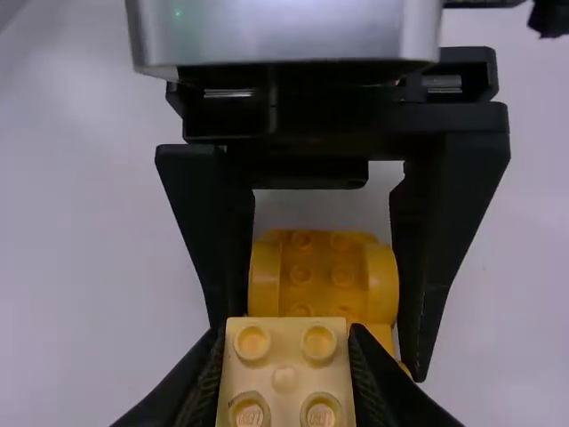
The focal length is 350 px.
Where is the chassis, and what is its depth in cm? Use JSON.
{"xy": [324, 278], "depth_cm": 13.3}
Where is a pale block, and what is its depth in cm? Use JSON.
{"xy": [284, 378], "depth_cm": 8.5}
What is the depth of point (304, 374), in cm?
8.6
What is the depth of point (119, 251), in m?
0.170
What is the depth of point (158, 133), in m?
0.217
